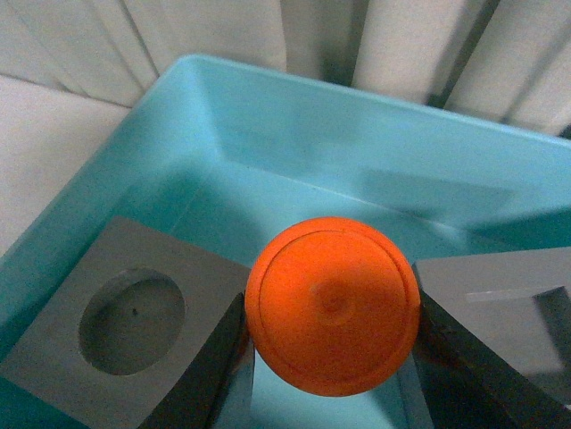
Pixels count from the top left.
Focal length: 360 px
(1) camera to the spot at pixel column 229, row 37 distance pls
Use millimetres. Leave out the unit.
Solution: 242
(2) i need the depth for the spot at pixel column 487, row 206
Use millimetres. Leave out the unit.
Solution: 248
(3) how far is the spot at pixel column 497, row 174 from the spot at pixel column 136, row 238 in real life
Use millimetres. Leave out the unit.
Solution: 221
